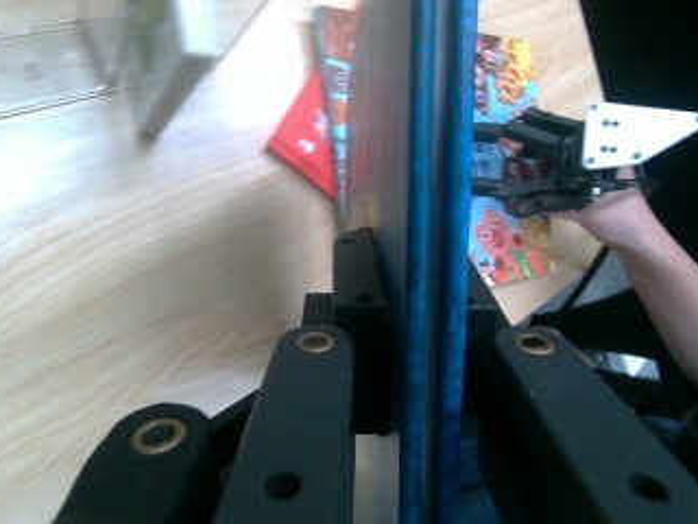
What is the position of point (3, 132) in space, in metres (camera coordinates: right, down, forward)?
(-0.212, -0.080, 0.287)

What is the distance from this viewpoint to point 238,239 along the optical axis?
36.3 centimetres

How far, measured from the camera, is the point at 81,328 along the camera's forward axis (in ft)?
1.002

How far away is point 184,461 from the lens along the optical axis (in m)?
0.055

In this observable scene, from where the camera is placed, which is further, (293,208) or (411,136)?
(293,208)

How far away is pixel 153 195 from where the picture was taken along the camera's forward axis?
0.331m

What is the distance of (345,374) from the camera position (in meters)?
0.069

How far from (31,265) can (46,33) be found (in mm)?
149

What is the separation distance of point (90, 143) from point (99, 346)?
13.5 centimetres

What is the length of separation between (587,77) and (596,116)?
29.8 cm

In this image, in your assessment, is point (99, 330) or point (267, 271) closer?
point (99, 330)

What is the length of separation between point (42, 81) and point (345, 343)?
32.2cm

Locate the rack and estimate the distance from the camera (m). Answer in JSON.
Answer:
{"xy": [49, 66], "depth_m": 0.301}

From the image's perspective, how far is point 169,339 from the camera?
0.333 metres

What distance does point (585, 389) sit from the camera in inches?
2.54

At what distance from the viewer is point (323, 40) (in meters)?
0.384

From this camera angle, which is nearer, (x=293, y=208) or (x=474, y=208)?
(x=293, y=208)

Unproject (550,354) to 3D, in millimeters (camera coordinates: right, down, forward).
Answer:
(31, 14, 73)

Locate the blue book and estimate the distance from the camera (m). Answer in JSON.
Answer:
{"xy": [437, 219], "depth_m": 0.071}
